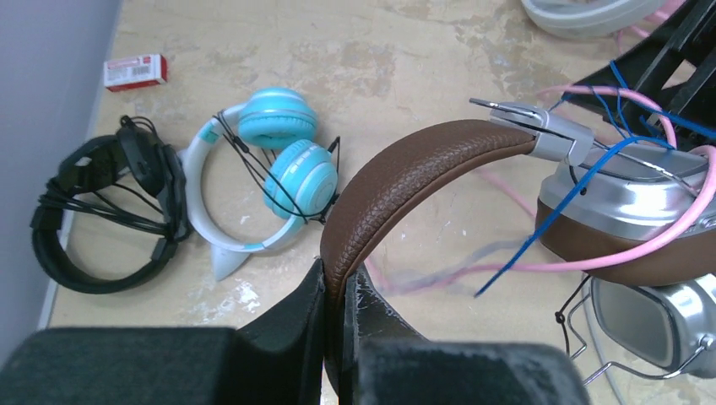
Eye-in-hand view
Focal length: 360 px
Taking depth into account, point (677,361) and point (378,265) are 28.4 centimetres apart.
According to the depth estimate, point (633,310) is 18.9 centimetres from the camera.
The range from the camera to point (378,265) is 42.1 centimetres.
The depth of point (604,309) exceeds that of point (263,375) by 16.1 centimetres.
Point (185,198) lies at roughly 41.4 centimetres from the camera.
